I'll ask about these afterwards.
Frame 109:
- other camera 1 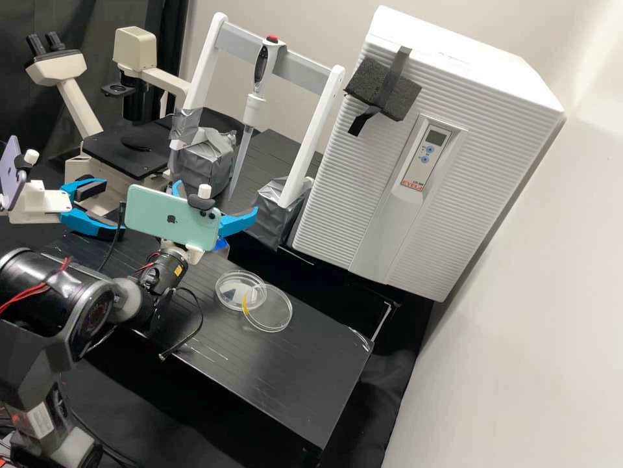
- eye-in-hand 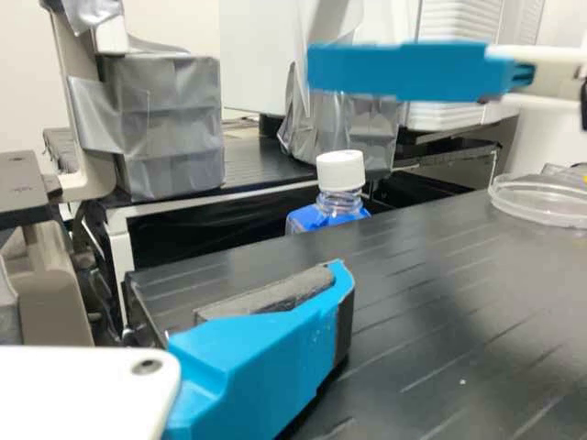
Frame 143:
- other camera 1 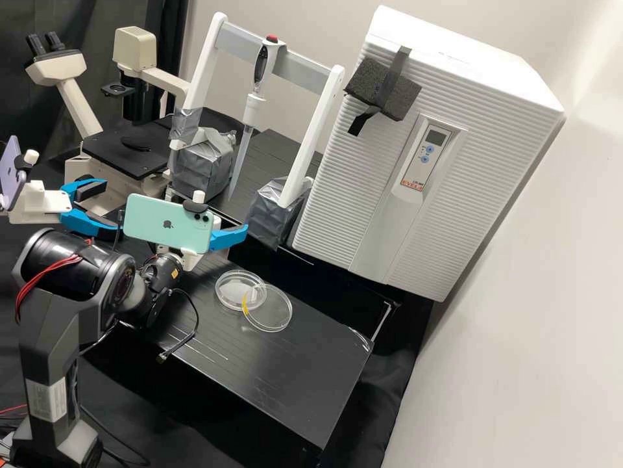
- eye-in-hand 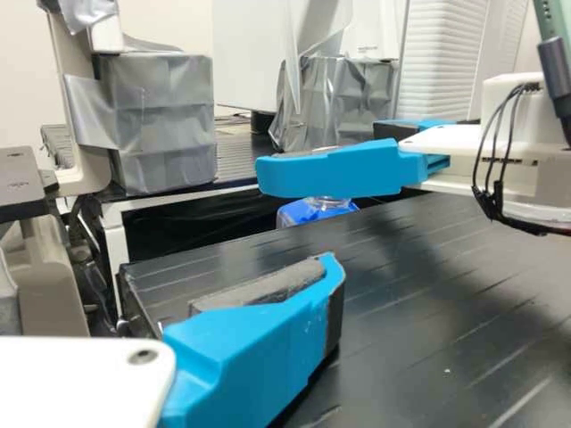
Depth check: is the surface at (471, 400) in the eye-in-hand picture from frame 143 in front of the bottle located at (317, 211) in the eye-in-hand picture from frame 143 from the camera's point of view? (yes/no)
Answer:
Yes.
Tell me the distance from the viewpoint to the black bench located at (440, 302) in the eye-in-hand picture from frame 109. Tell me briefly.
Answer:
Close to 20.2 centimeters.
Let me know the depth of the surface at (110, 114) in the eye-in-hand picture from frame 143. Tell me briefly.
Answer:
Looks like 30.9 centimeters.
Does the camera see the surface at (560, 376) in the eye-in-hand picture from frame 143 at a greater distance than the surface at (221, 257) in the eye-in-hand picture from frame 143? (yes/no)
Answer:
No.
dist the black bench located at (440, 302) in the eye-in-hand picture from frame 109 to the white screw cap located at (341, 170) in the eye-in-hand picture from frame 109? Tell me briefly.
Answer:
About 15.0 centimeters.
